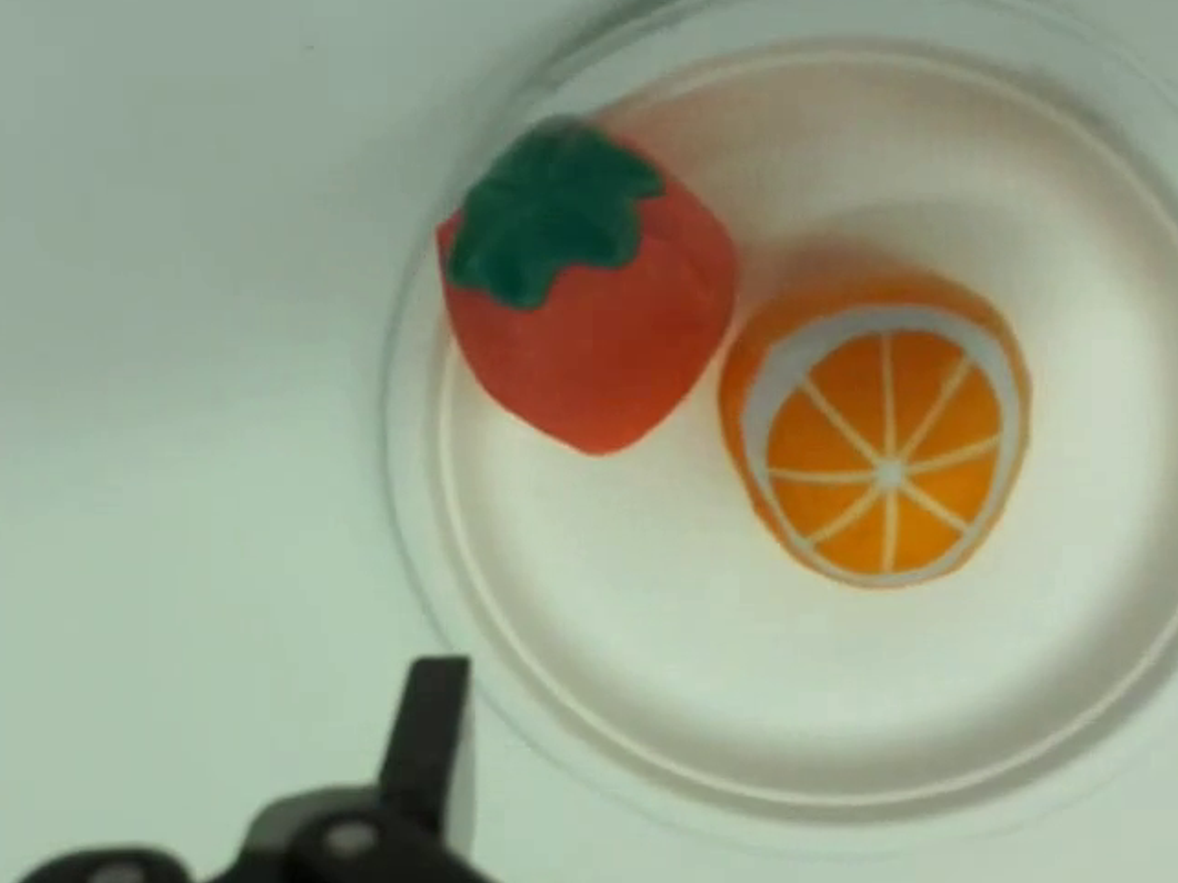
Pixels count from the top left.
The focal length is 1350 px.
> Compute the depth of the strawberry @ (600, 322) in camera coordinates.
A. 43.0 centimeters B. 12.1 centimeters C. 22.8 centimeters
C
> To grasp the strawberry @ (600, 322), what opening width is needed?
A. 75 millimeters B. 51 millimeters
B
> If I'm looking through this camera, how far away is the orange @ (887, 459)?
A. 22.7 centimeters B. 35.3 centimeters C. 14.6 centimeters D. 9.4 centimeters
A
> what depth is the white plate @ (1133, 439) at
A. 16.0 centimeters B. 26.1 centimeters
B
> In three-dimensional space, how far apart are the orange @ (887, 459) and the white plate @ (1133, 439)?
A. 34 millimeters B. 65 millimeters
B
